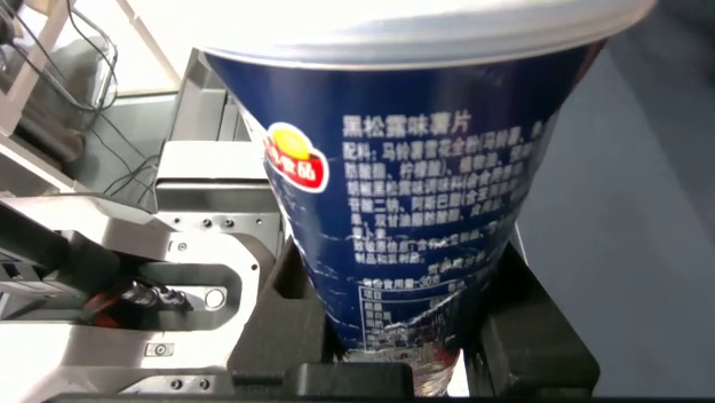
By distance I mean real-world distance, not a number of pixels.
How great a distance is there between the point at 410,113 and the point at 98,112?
197.0cm

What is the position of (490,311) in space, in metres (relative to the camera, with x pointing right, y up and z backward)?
(0.029, -0.024, -0.080)

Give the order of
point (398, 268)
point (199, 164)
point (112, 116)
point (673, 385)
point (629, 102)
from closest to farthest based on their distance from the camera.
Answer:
point (398, 268), point (673, 385), point (629, 102), point (199, 164), point (112, 116)

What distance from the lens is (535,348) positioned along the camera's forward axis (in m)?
0.072

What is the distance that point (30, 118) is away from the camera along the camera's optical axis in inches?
53.28

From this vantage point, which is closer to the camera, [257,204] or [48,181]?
[257,204]

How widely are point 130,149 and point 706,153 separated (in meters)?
1.722

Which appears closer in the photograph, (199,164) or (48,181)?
(199,164)

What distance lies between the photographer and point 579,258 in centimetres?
24.0

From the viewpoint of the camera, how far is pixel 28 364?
1.004 ft

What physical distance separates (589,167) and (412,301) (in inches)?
10.09

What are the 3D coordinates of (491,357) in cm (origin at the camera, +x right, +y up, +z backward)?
(2.7, -3.2, -7.6)

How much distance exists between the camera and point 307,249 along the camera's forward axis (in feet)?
0.220

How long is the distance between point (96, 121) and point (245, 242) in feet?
5.284

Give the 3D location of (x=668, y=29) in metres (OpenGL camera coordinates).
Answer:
(0.270, 0.150, -0.321)

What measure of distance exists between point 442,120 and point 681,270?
273mm

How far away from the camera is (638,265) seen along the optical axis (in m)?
0.234

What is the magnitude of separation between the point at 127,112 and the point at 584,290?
183.6cm

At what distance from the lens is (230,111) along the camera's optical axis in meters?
0.467

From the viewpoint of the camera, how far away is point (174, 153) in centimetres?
43.3

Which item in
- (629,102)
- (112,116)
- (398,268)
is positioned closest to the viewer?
(398,268)

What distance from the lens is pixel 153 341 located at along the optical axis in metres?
0.353

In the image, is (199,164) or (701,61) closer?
(701,61)
